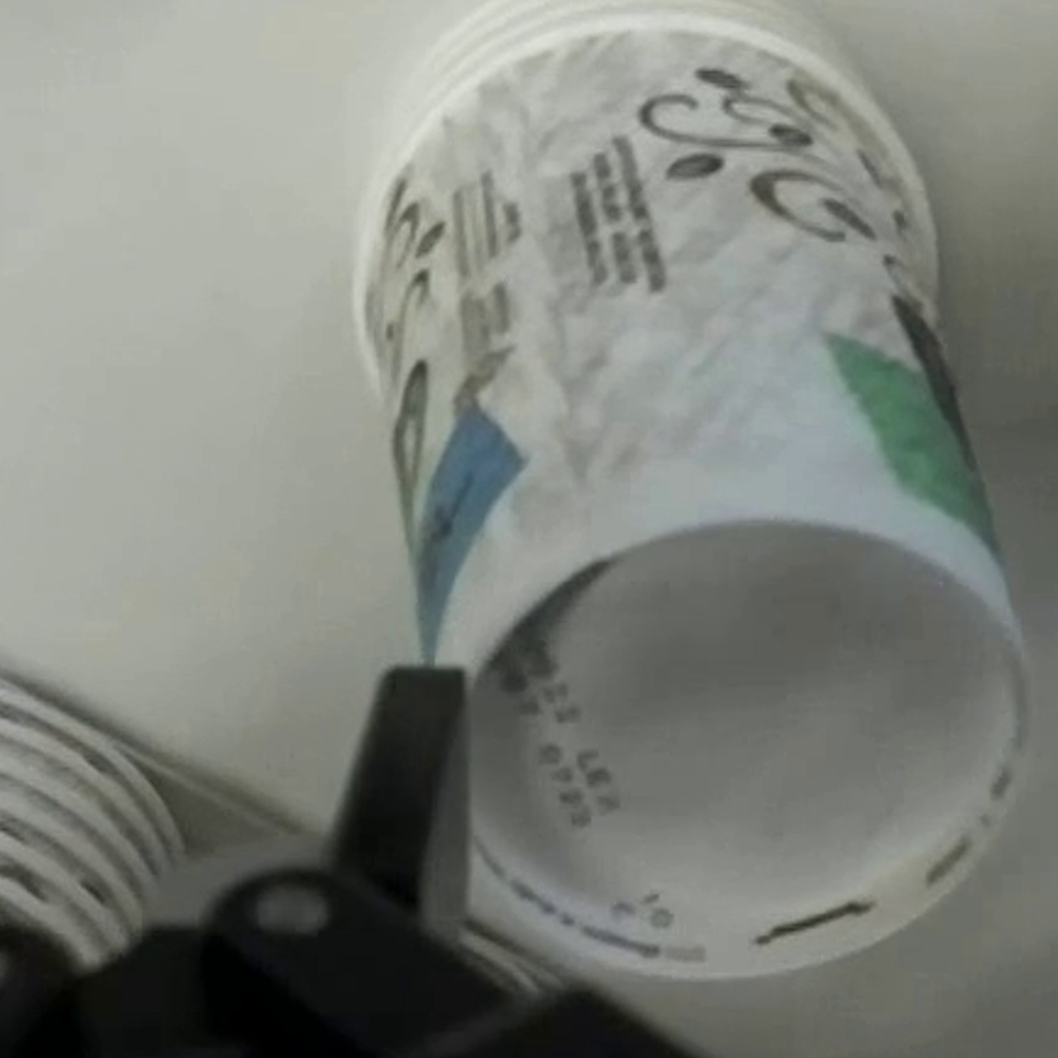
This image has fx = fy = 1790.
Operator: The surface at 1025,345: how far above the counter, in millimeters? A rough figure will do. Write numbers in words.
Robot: zero millimetres
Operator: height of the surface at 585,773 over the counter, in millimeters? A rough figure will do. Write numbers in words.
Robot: one hundred thirty-four millimetres
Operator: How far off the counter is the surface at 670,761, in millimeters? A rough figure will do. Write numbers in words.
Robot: one hundred thirty-three millimetres
